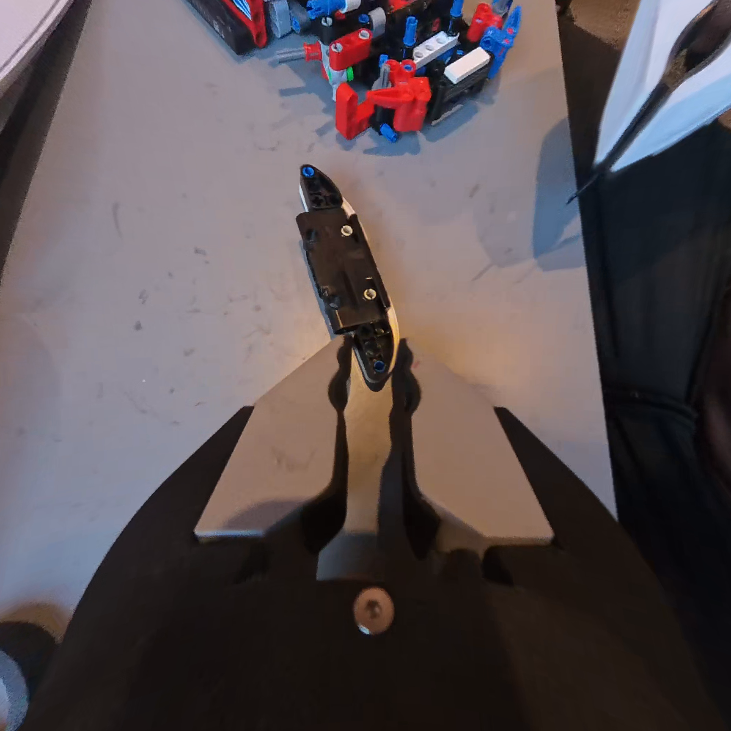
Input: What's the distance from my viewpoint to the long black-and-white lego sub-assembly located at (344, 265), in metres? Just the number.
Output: 0.15
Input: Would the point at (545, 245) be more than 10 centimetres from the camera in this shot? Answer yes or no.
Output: yes
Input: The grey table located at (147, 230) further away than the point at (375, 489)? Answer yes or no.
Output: yes
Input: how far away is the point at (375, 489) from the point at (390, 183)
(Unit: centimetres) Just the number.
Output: 15
